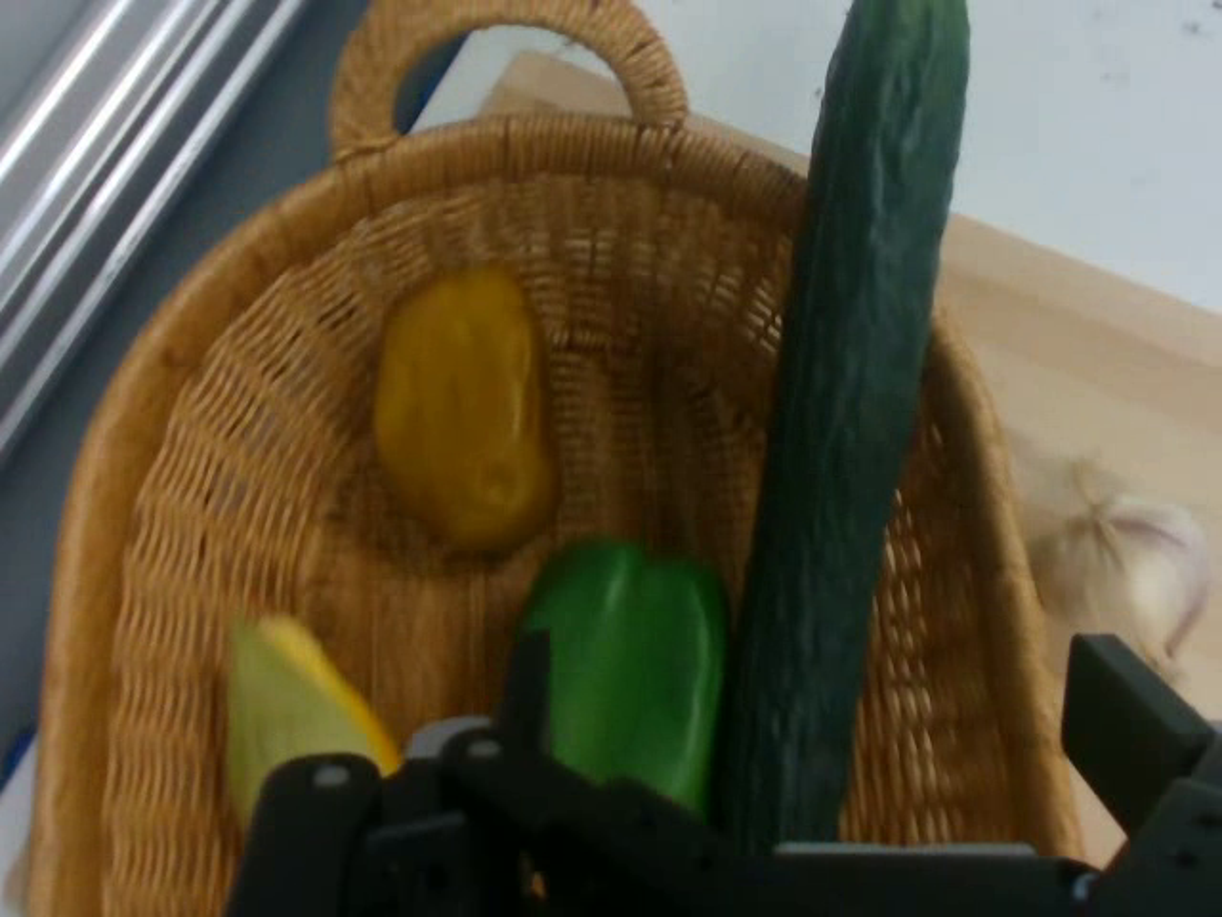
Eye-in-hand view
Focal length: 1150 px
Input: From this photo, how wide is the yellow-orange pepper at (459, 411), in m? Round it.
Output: 0.05m
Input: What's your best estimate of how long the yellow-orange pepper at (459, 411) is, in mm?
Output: 88mm
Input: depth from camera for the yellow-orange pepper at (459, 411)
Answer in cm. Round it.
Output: 35cm
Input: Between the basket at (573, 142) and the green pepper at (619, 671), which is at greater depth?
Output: The basket
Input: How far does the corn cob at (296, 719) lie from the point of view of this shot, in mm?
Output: 323mm
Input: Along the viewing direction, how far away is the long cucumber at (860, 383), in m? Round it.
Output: 0.30m
